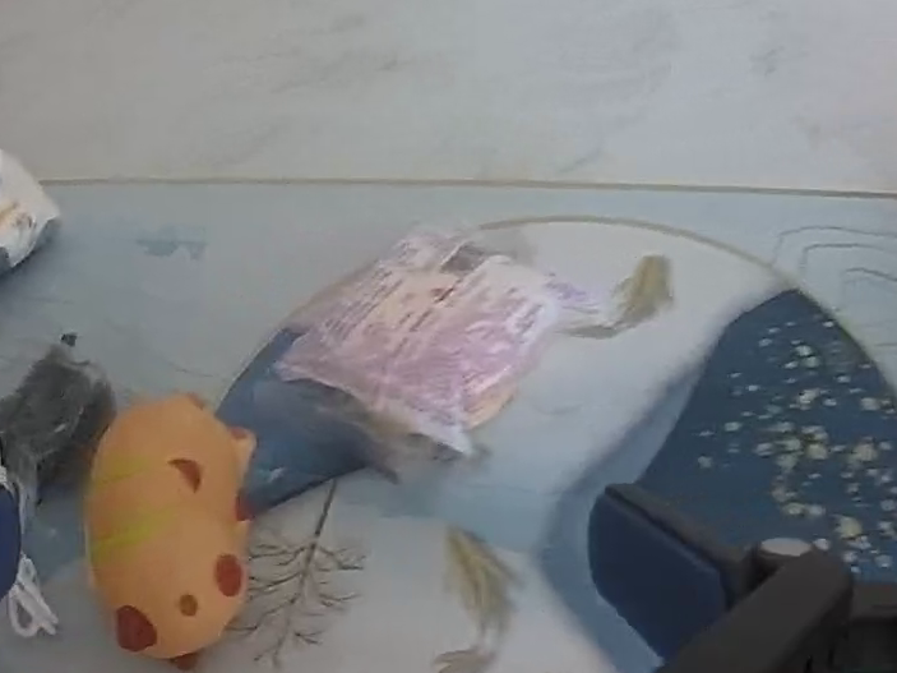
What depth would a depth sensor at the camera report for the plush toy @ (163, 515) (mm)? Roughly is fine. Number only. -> 257
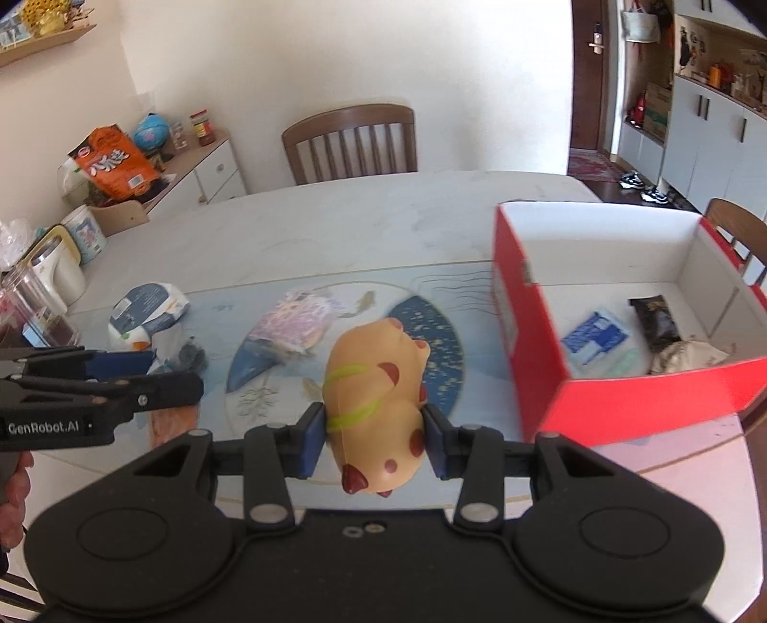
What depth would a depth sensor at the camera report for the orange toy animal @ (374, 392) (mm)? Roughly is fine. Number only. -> 130
